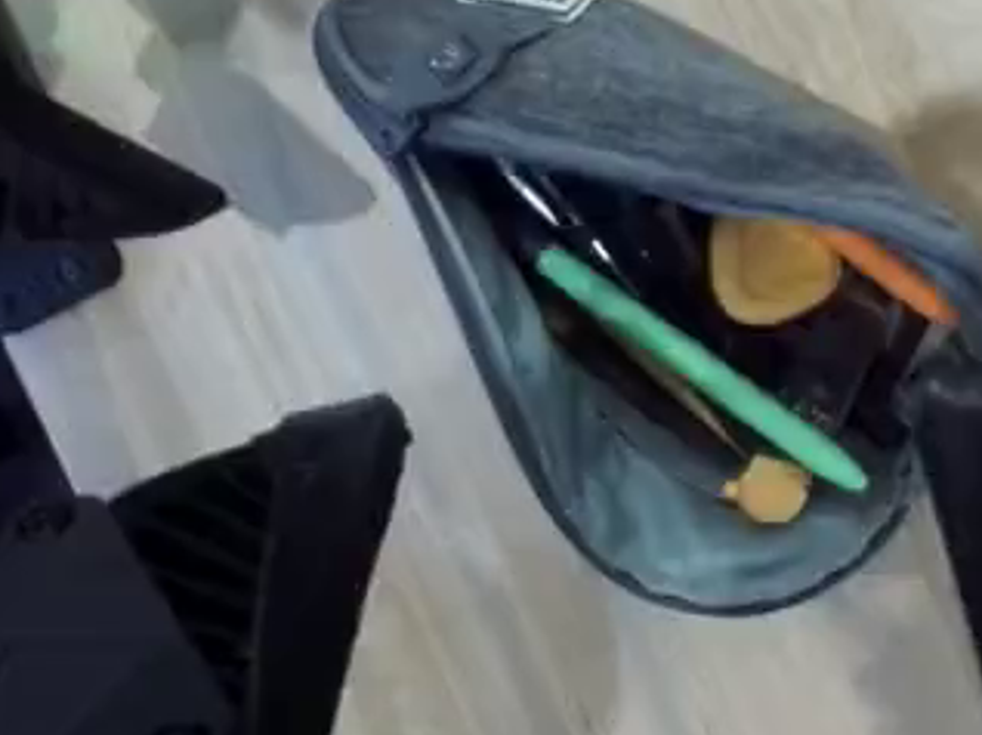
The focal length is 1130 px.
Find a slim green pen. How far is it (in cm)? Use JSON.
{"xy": [616, 310], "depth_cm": 32.3}
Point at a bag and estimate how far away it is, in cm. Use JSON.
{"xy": [492, 57], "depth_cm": 29.4}
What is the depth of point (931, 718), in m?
0.378
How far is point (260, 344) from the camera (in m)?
0.424
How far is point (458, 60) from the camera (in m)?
0.296
